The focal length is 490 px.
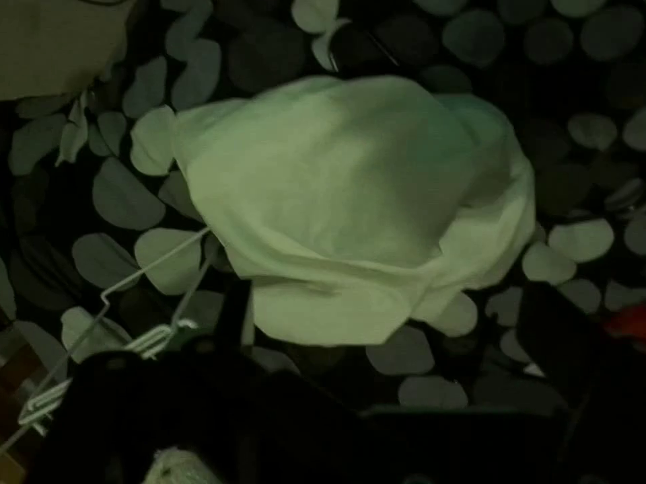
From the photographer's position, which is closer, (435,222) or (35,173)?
(435,222)

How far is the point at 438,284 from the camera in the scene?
467 millimetres

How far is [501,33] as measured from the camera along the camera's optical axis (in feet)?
1.390

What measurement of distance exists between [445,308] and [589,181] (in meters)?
0.183

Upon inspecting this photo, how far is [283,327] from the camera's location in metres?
0.510

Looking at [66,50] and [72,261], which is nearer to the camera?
[72,261]

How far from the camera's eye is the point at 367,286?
46.9 centimetres

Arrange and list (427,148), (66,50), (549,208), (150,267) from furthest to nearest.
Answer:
1. (66,50)
2. (150,267)
3. (549,208)
4. (427,148)

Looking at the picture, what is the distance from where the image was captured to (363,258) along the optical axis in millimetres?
415

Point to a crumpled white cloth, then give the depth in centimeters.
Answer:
(356, 202), 40.9 centimeters

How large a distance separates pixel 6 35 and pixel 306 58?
129.5 centimetres

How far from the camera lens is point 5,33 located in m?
1.330

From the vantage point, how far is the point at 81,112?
2.206ft

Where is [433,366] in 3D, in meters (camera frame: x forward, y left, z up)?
(0.590, -0.129, -0.146)

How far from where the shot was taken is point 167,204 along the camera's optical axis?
57.6 centimetres

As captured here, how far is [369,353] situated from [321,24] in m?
0.367

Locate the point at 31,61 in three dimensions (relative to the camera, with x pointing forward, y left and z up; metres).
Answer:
(1.358, 0.829, 0.515)

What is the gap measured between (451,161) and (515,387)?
320 millimetres
